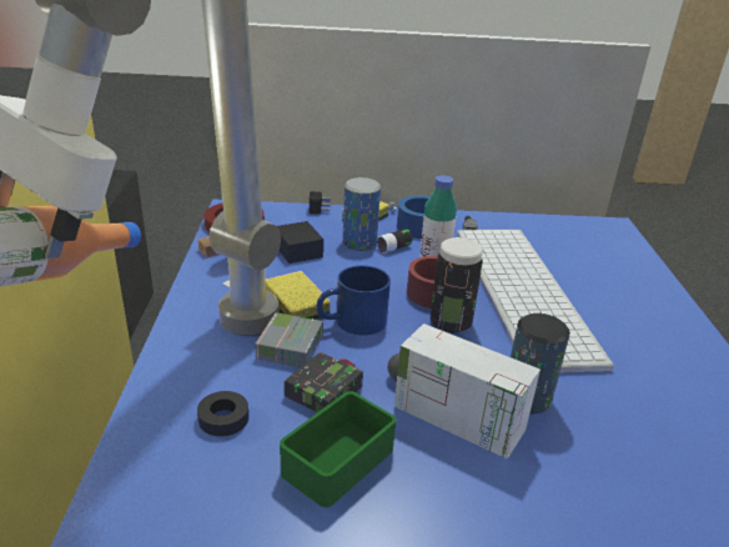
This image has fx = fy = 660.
Prompt: Is it the battery at (395, 240) or the jar at (456, 284) that's closer to the camera?
Response: jar

Prompt: I'm wondering how far the battery at (395, 240) is from the jar at (456, 284). [mm] Number only.
Response: 276

Prompt: Depth of the can at (542, 354) from the viewer? [mm] Number only.
Response: 814

Prompt: distance from camera to the tray at (336, 445)? [mm] Number only.
Response: 796

